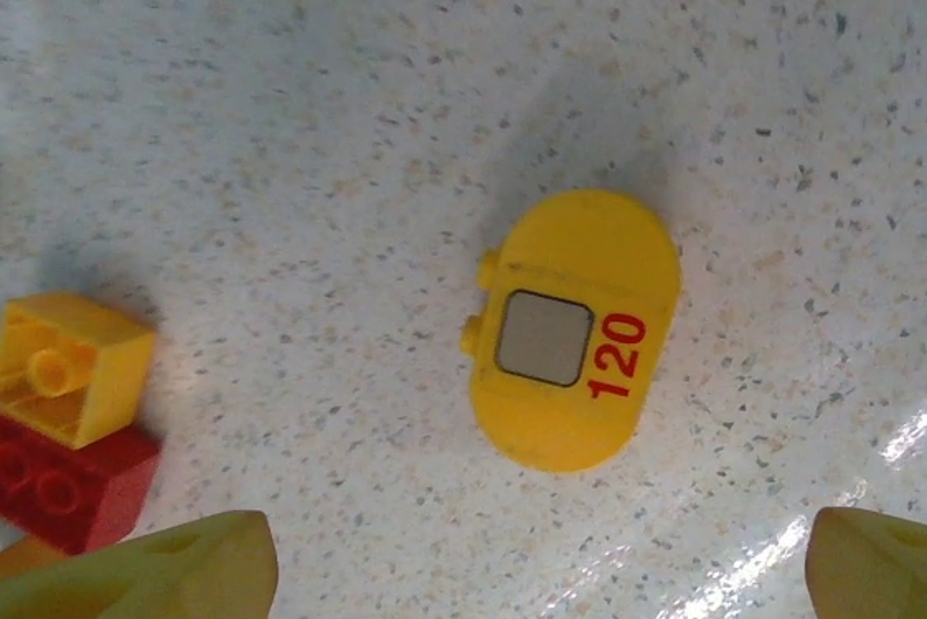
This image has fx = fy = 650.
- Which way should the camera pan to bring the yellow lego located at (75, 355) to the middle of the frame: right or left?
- left
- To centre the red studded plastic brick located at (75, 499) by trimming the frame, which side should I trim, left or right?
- right
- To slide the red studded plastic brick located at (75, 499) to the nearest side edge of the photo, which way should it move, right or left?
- left
